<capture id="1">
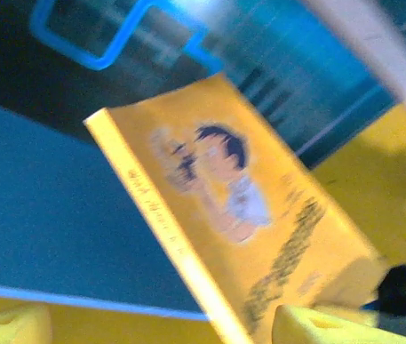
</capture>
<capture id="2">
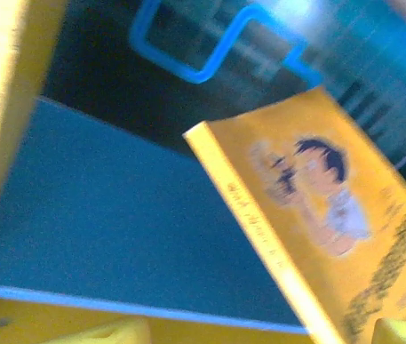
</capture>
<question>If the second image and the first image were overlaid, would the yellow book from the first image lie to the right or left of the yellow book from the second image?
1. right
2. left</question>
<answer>2. left</answer>
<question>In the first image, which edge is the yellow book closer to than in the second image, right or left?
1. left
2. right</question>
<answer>1. left</answer>
